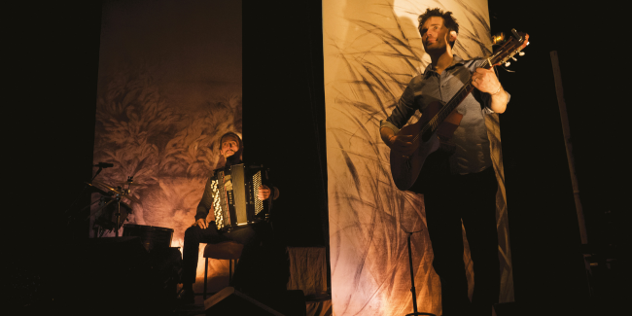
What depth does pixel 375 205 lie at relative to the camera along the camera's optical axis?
2.71m

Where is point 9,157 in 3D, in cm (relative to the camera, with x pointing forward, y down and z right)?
(353, -1, -300)

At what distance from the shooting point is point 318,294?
10.9 feet

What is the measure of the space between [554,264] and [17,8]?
16.7ft

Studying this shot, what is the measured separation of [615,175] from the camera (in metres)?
2.00

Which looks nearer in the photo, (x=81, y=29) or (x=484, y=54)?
(x=484, y=54)

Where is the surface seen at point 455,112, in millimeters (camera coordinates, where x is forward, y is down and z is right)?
(2008, -255, 777)

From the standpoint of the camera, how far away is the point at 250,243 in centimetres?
318

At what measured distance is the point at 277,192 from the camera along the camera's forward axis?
3420 mm

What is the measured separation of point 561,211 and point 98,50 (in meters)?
5.34

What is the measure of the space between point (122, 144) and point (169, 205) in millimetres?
1018

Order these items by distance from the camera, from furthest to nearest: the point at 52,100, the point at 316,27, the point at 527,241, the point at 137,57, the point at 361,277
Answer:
the point at 137,57 > the point at 52,100 > the point at 316,27 > the point at 361,277 > the point at 527,241

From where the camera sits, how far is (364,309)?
2596mm

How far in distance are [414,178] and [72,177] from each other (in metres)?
4.03

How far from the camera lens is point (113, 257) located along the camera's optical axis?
195 centimetres

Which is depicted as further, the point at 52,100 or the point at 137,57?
the point at 137,57

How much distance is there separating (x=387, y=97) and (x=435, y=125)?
75 cm

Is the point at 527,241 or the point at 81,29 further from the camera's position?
the point at 81,29

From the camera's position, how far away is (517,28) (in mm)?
2389

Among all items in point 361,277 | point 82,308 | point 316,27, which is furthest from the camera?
point 316,27

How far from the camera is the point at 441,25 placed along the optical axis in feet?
7.72

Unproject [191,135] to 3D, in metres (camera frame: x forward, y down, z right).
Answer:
(4.65, -0.29, -1.61)

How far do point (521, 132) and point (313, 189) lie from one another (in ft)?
6.67
